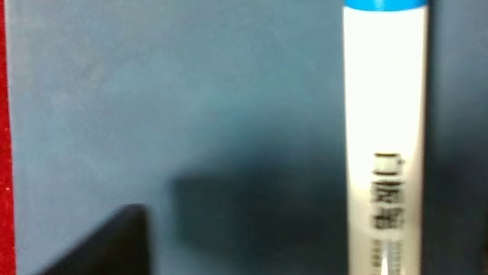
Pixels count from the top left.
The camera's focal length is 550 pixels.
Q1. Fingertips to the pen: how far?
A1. I estimate 3.5 centimetres.

